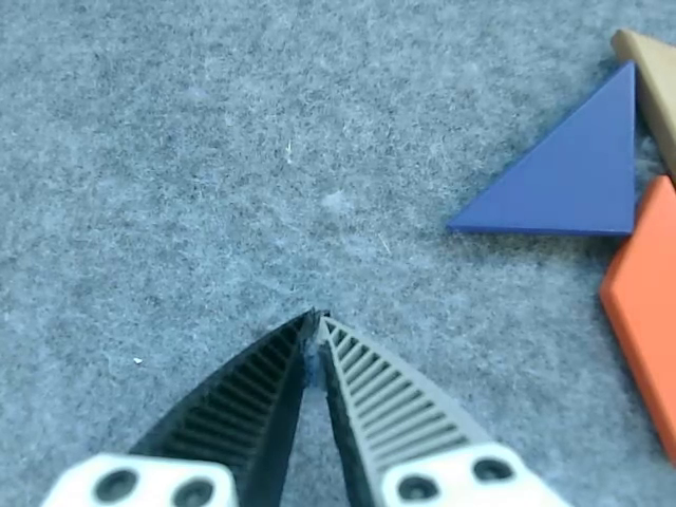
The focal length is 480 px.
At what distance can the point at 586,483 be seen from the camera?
123 mm

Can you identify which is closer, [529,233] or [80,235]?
[529,233]

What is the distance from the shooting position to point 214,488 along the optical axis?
0.239ft

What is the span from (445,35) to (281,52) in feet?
0.170

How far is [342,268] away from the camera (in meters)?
0.142

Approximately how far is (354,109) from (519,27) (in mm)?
54

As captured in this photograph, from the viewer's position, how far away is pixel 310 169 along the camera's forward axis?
5.79 inches

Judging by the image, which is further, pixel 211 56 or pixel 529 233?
pixel 211 56

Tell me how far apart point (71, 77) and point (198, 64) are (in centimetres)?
4.8

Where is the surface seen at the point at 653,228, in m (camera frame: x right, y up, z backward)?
(0.081, 0.006, -0.122)

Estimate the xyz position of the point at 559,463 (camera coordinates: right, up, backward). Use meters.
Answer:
(0.058, -0.054, -0.125)

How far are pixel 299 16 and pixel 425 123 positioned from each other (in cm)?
5.6

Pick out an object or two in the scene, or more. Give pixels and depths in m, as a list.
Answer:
- dark blue triangle (570,174): 0.126 m

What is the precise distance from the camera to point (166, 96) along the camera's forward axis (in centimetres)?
16.2

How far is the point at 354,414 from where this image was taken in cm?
9.3

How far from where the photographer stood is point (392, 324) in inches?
5.42

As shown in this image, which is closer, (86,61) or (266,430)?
(266,430)

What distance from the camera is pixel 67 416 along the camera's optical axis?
15.1cm
